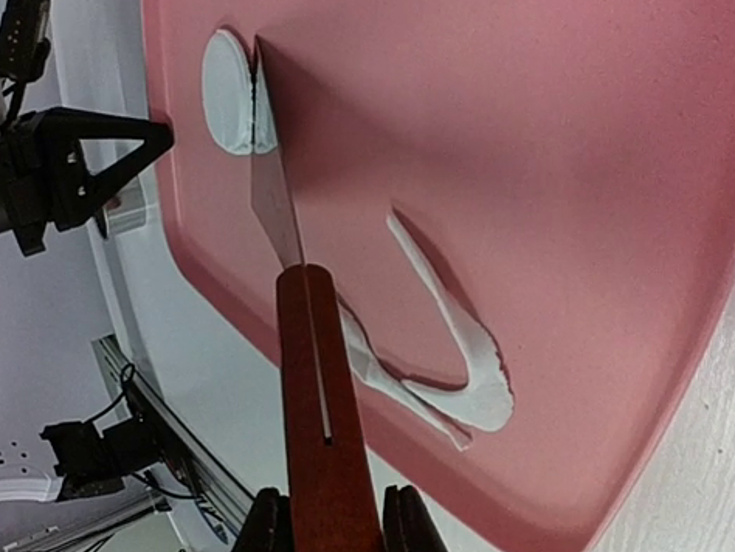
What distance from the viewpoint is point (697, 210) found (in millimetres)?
105

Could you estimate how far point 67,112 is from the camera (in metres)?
0.268

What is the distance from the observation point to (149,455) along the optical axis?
0.573 m

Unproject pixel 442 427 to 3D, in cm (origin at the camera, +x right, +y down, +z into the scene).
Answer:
(2.8, 5.7, 19.5)

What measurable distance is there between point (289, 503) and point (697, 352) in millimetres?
97

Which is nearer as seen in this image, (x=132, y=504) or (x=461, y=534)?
(x=461, y=534)

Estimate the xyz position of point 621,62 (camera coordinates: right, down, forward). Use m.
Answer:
(0.058, -0.048, 0.106)

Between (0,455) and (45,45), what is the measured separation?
0.418m

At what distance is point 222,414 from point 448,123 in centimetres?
34.5

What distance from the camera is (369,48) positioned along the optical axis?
16.2 centimetres

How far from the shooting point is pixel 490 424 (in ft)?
0.582

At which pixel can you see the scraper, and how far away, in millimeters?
(320, 394), 104 millimeters

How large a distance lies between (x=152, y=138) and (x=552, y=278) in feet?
0.820

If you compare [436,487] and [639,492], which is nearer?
[639,492]

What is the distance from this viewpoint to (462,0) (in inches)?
5.13

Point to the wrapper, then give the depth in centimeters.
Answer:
[231,93], 23.2 centimeters

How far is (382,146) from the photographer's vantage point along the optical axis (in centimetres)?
17.5

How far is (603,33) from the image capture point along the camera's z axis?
0.348 ft

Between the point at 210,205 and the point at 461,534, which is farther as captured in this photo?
the point at 210,205
